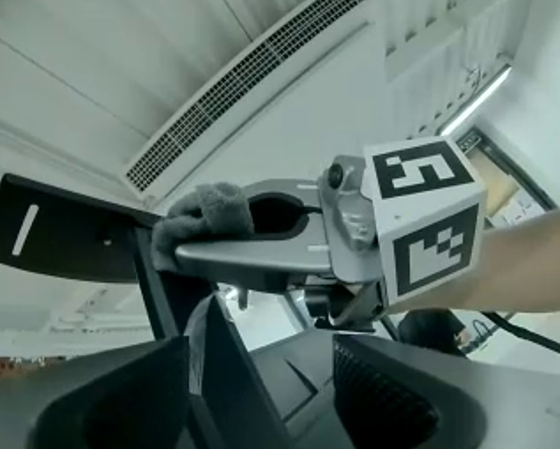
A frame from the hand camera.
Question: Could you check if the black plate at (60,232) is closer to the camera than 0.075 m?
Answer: no

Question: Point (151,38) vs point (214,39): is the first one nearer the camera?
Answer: yes

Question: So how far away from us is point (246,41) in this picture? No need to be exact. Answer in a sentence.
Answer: The depth is 1.15 m.

